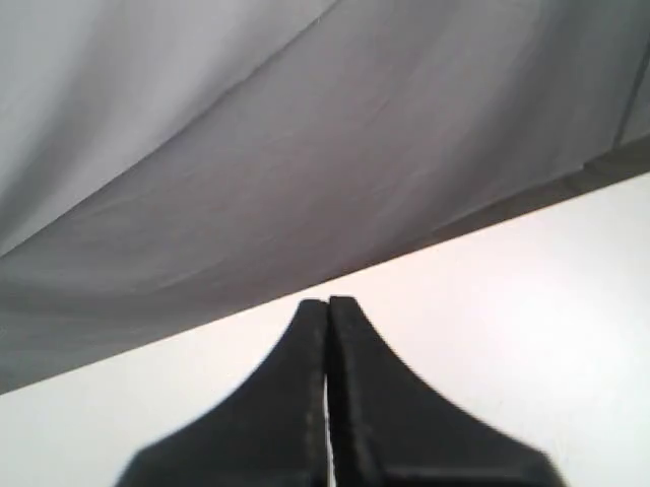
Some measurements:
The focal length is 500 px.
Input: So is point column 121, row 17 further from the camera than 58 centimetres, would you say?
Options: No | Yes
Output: Yes
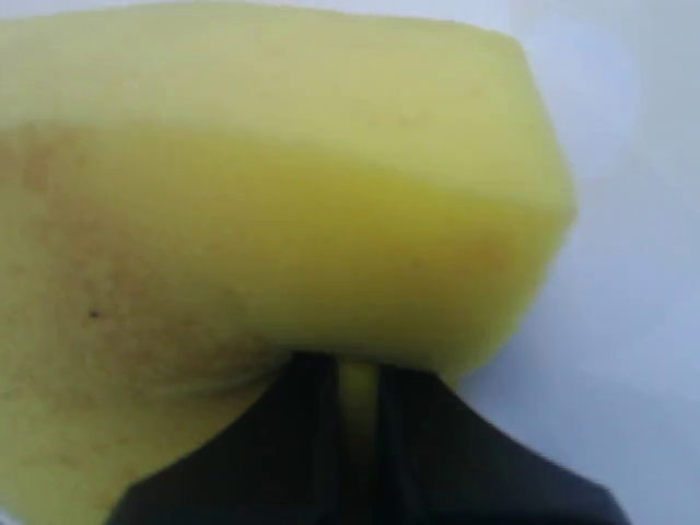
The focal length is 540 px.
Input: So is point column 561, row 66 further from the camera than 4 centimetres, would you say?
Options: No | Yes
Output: Yes
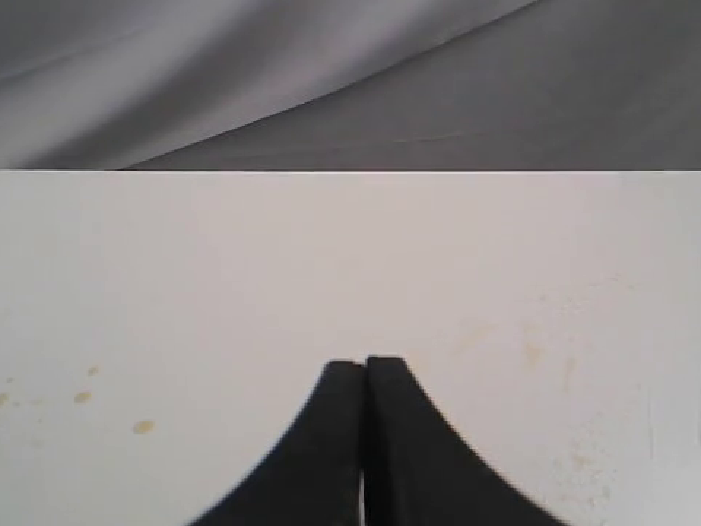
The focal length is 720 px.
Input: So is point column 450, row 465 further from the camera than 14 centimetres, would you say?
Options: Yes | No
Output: No
